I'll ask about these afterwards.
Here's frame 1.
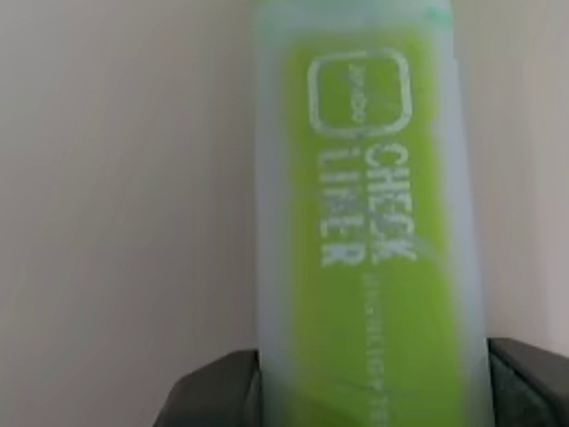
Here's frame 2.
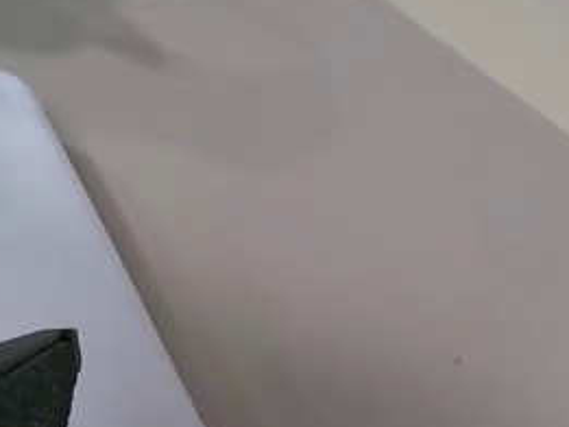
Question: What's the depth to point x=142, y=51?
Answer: 36.8 centimetres.

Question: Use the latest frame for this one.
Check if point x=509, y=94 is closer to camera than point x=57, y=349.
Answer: No.

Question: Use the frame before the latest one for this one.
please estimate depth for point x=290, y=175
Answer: 9.0 centimetres.

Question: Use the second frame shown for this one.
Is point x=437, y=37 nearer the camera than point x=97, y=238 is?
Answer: No.

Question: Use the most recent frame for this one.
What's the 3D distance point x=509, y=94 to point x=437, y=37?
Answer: 5.0 centimetres.

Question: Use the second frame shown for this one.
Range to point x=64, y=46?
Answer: 36.7 centimetres.

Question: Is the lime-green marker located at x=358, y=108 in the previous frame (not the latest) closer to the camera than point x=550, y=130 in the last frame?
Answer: Yes.

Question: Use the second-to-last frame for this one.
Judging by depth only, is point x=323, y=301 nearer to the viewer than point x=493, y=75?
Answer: Yes.

